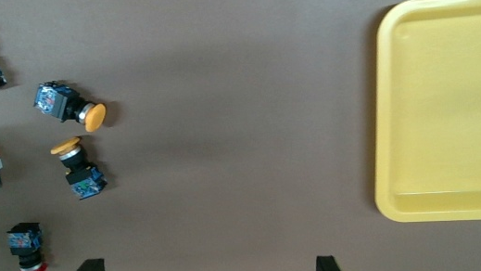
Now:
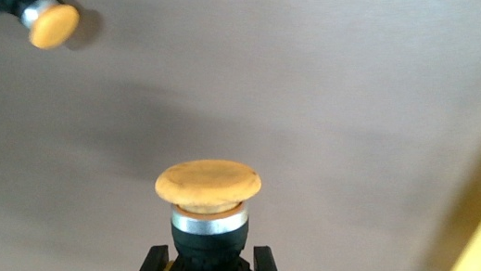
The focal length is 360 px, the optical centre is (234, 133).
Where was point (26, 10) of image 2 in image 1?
[79, 115]
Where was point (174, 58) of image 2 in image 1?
[165, 112]
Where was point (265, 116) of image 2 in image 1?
[228, 127]
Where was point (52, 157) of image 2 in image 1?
[114, 195]
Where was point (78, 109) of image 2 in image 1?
[121, 160]
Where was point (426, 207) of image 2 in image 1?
[348, 149]
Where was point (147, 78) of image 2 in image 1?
[154, 128]
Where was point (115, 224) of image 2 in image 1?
[165, 226]
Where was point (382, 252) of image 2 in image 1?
[336, 189]
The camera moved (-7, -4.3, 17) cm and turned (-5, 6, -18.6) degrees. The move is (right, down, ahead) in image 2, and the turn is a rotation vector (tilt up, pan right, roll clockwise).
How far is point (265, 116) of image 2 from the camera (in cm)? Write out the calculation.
Same point in image 1: (228, 127)
Lens distortion: small
Corrected for the turn = (228, 127) rotated by (5, -6, 18.6) degrees = (198, 88)
Disparity in x = 198 - 265 = -67 px
Pixels from centre = 198 - 234 = -36 px
Depth = (focal length * move right - pixels from centre * move ahead) / disparity = (360 * (-7) - (-36) * 17) / (-67) = (-2520 - (-612)) / (-67) = -1908 / (-67) = 28.5 cm
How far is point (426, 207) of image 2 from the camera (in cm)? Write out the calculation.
Same point in image 1: (348, 149)
Lens distortion: small
Corrected for the turn = (348, 149) rotated by (5, -6, 18.6) degrees = (302, 147)
Disparity in x = 302 - 426 = -124 px
Pixels from centre = 302 - 234 = 68 px
Depth = (focal length * move right - pixels from centre * move ahead) / disparity = (360 * (-7) - 68 * 17) / (-124) = (-2520 - 1156) / (-124) = -3676 / (-124) = 29.6 cm
